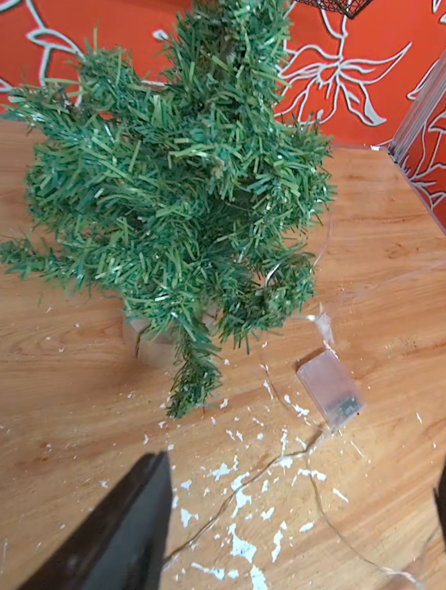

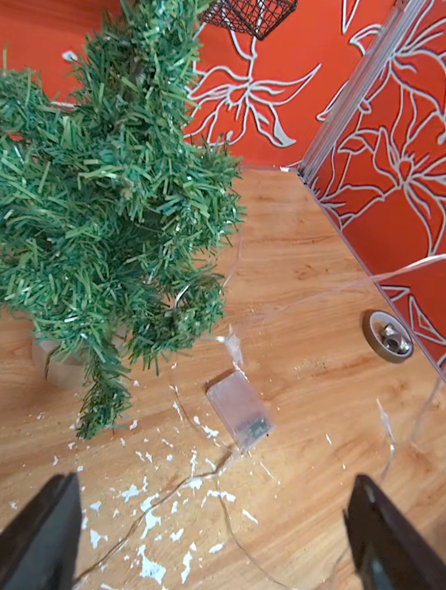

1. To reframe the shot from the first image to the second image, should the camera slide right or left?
right
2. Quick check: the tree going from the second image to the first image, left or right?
right
